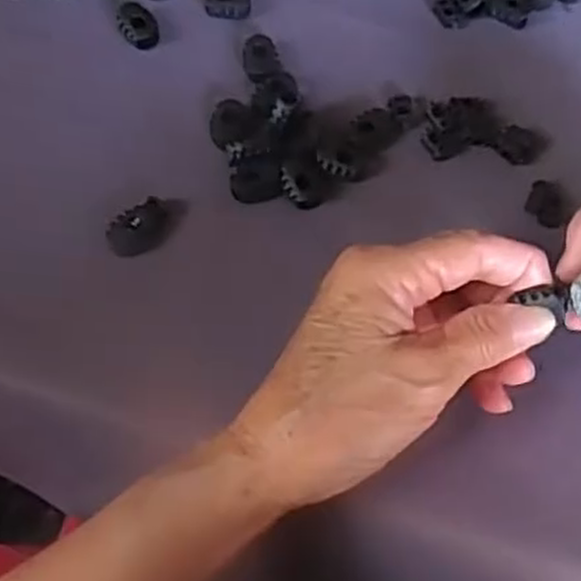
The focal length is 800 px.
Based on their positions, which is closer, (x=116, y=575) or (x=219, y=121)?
(x=116, y=575)

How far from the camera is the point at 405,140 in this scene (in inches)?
14.39

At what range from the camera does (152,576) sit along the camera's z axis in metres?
0.255

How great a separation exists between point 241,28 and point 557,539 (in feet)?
0.890

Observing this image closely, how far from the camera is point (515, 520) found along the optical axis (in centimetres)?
32.8

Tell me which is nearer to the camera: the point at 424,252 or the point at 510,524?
the point at 424,252

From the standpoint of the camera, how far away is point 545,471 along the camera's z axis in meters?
0.321

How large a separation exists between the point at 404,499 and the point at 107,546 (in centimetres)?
12.8

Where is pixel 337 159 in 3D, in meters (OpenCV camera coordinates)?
(0.021, -0.058, 0.357)

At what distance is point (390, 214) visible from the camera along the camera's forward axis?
14.07 inches

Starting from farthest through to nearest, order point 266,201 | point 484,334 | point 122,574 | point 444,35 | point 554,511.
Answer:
point 444,35, point 266,201, point 554,511, point 484,334, point 122,574

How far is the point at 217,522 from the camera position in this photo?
257 mm

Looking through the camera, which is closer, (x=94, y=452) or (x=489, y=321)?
(x=489, y=321)

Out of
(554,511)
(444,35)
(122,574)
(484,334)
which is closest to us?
(122,574)

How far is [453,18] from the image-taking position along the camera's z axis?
0.392 metres

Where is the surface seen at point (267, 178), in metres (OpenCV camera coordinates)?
(-0.010, -0.049, 0.353)

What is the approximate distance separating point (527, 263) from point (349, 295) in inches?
2.77

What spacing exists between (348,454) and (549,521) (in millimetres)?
117

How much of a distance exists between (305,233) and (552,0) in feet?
0.572

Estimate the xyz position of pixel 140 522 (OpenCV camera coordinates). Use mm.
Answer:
(-48, 74, 256)

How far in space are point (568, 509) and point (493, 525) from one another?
31 millimetres

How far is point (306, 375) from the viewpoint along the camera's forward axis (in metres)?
0.264

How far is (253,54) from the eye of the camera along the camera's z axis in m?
0.379
